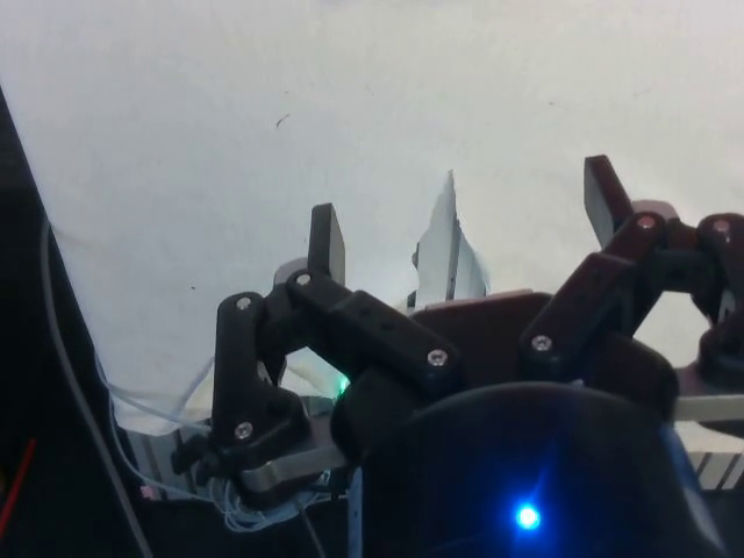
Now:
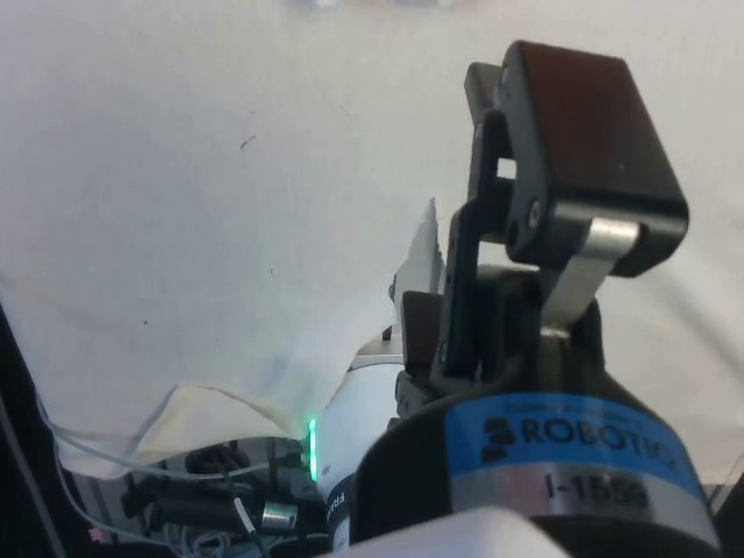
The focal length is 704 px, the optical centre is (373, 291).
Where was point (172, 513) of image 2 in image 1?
[216, 468]
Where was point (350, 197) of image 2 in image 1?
[375, 170]
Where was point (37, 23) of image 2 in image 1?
[101, 16]
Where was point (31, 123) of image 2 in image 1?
[95, 106]
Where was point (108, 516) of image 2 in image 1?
[158, 473]
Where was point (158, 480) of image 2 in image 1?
[204, 438]
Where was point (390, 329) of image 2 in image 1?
[414, 295]
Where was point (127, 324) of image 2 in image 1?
[176, 290]
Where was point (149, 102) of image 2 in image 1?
[197, 86]
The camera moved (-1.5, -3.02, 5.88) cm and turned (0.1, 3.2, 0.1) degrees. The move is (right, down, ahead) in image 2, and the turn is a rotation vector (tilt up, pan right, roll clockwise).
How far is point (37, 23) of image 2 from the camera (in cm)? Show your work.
In image 1: (101, 16)
Lens distortion: small
Without the rotation = (101, 16) rotated by (-0.1, -3.2, -0.1) degrees = (54, 11)
Parallax in x = 54 - 37 = 17 px
Pixels from centre = 54 - 373 = -319 px
Depth = (focal length * move right - pixels from centre * move ahead) / parallax = (704 * (-1.5) - (-319) * 5.88) / 17 = (-1056 - (-1875.72)) / 17 = 819.72 / 17 = 48.2 cm
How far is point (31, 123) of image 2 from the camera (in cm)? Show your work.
In image 1: (95, 106)
Lens distortion: small
Without the rotation = (95, 106) rotated by (-0.1, -3.2, -0.1) degrees = (48, 103)
Parallax in y = 103 - 123 = -20 px
Pixels from centre = 103 - 291 = -188 px
Depth = (focal length * move down - pixels from centre * move ahead) / parallax = (704 * (-3.02) - (-188) * 5.88) / (-20) = (-2126.08 - (-1105.44)) / (-20) = -1020.64 / (-20) = 51.0 cm
